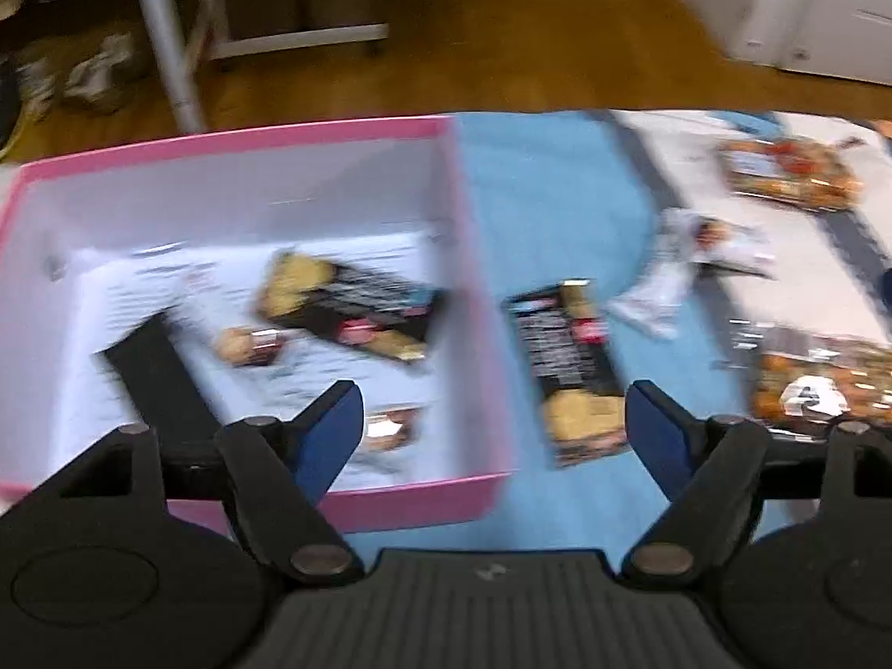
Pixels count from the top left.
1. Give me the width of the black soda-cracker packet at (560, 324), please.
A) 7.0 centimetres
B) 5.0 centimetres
B) 5.0 centimetres
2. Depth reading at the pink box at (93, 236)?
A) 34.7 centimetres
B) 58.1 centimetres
A) 34.7 centimetres
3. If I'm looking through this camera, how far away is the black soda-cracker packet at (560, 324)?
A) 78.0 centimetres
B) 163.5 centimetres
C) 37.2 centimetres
C) 37.2 centimetres
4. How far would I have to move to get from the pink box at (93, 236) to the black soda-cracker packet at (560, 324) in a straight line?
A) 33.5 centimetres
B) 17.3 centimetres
A) 33.5 centimetres
